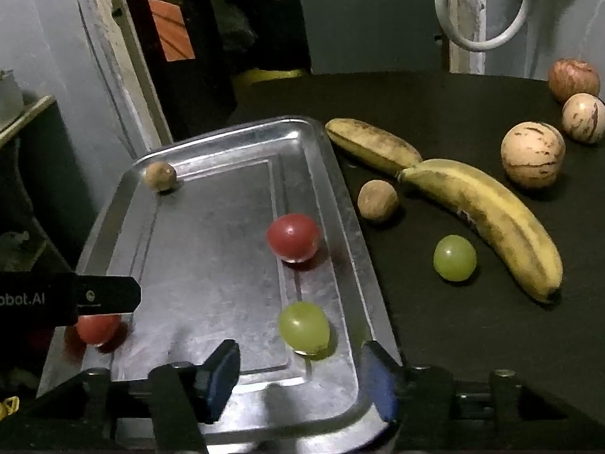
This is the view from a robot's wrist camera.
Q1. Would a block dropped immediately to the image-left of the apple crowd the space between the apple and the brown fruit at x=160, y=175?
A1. yes

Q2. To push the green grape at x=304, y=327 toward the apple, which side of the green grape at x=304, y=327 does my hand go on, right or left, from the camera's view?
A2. left

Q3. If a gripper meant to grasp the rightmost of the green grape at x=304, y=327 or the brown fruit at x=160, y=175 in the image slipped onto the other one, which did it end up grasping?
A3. the brown fruit

